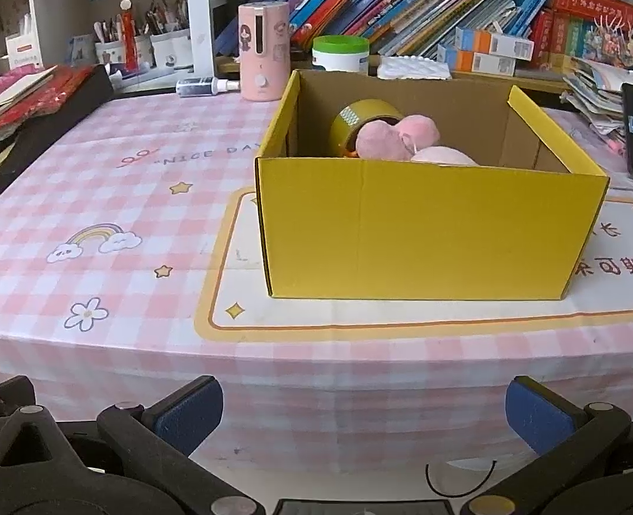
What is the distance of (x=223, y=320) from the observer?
31.9 centimetres

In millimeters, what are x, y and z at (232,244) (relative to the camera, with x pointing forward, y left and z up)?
(389, 76, 12)

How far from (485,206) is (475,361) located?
0.108 meters

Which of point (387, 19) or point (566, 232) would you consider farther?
point (387, 19)

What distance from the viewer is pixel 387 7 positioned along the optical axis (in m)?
0.726

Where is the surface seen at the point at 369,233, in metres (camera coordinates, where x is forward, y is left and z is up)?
(0.287, -0.035, 0.016)

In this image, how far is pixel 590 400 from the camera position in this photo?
31.4 cm

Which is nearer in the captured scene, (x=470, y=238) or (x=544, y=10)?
(x=470, y=238)

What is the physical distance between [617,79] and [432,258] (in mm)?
535

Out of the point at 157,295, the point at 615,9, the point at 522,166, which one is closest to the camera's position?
the point at 157,295

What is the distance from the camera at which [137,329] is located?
12.33 inches

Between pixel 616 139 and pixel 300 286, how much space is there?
1.963 feet

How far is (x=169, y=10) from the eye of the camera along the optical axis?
853mm

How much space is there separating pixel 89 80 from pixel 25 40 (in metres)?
0.305

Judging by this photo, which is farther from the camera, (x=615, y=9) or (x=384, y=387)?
(x=615, y=9)

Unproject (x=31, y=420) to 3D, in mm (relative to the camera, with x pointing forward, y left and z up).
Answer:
(72, 59, -32)

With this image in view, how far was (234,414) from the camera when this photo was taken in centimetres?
32.5

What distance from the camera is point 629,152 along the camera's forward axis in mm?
491

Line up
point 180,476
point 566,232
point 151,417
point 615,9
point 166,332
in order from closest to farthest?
point 180,476, point 151,417, point 566,232, point 166,332, point 615,9

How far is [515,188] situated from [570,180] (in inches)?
1.61

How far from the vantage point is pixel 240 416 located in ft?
1.071

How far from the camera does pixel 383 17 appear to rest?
740mm

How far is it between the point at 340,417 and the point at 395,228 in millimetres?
150
